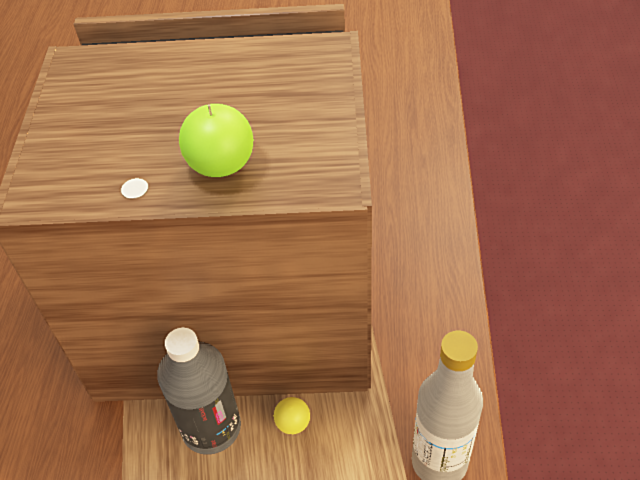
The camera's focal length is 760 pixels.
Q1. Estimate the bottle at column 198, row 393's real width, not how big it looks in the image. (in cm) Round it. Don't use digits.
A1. Six centimetres.

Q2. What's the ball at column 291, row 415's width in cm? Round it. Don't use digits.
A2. Four centimetres.

